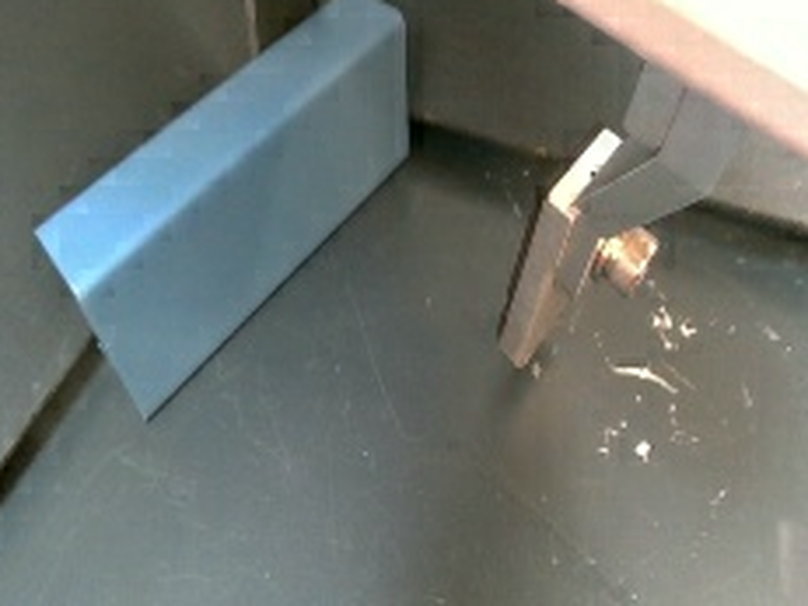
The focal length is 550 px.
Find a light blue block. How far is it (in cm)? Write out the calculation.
Pixel: (180, 243)
Opposite edges: (93, 323), (399, 16)
Apparent span = √((399 - 93)² + (323 - 16)²) = 433 px
True span ≈ 9.9 cm
Depth = focal length × true span / apparent span = 550 × 9.9 / 433 = 12.6 cm
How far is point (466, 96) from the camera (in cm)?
16.7
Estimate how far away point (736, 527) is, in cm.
11.4
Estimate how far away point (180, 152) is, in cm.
12.9
